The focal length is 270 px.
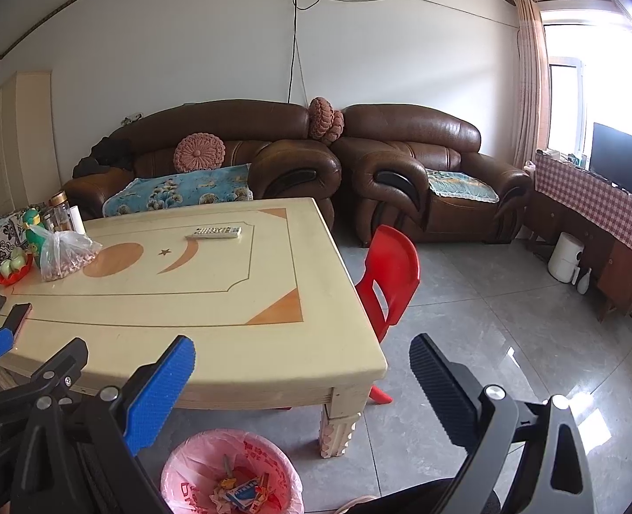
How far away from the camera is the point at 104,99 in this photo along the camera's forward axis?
156.4 centimetres

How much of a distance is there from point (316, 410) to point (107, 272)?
0.744 m

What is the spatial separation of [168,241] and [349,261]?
1.046 meters

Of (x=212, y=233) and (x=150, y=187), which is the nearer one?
(x=212, y=233)

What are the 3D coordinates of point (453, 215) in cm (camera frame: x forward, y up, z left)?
(155.3, 26.6, -88.1)

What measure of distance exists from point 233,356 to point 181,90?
2274 millimetres

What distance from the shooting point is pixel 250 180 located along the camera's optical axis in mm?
1408

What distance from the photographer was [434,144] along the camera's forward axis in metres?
1.979

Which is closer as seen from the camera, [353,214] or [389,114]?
[353,214]

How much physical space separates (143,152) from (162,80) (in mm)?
679

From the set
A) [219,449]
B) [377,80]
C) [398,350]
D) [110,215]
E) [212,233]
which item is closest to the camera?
[219,449]

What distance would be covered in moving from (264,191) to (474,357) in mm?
1292

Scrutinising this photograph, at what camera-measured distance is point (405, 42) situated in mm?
1758

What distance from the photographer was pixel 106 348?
355mm

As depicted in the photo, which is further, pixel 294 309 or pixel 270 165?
pixel 270 165

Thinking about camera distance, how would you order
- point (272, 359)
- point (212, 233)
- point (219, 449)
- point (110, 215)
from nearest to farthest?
point (272, 359)
point (219, 449)
point (212, 233)
point (110, 215)

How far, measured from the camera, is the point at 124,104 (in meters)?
1.647

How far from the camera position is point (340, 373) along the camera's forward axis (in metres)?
0.371

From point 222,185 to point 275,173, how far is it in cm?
30.3

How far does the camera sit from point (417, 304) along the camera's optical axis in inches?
47.91

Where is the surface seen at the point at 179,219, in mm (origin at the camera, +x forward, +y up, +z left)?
(854, 132, 479)

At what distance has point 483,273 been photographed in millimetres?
1459

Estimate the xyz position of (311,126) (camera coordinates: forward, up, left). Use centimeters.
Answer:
(185.0, 97.9, 2.5)
